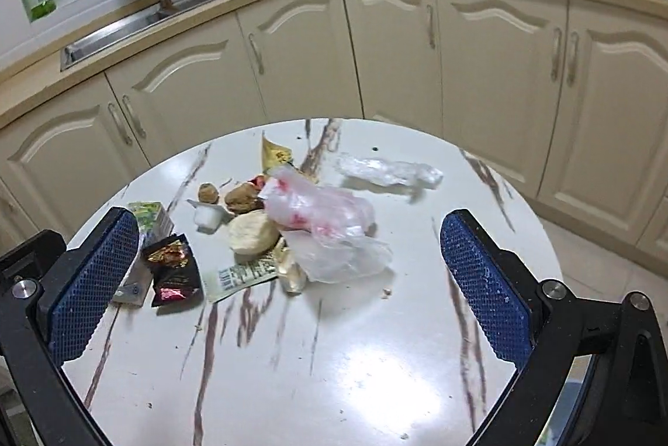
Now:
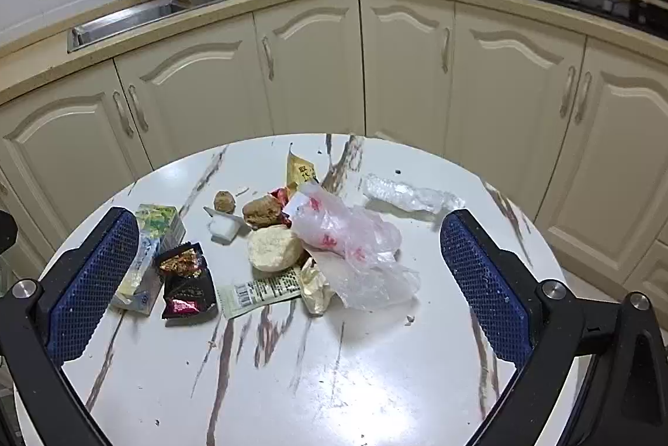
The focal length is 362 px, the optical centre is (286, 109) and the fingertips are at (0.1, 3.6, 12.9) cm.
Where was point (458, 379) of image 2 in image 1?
[438, 351]
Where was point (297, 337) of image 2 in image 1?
[276, 316]
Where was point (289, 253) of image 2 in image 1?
[265, 235]
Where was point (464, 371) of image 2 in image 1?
[444, 342]
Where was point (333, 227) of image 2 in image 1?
[301, 206]
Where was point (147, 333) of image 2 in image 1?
[140, 322]
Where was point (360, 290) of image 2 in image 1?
[328, 264]
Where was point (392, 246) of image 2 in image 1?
[363, 220]
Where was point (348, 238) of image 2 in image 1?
[315, 215]
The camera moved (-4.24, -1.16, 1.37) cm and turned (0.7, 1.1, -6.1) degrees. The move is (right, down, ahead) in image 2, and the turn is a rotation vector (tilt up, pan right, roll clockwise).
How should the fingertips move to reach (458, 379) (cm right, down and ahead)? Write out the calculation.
In image 1: (438, 351)
Lens distortion: too large to triangulate
Estimated depth ~ 19.9 cm
Right of the camera ~ 13.4 cm
Down from the camera ~ 21.0 cm
Offset = (right, down, depth) - fingertips = (13.4, 21.0, 19.9) - (0.1, 3.6, 12.9) = (13.3, 17.4, 7.0) cm
Is that point where the fingertips would close? no
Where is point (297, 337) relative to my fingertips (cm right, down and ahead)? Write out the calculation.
In image 1: (276, 316)
Lens distortion: too large to triangulate
Estimated depth ~ 26.4 cm
Right of the camera ~ 0.9 cm
Down from the camera ~ 19.4 cm
Offset = (right, down, depth) - fingertips = (0.9, 19.4, 26.4) - (0.1, 3.6, 12.9) = (0.8, 15.8, 13.5) cm
Is that point where the fingertips would close? no
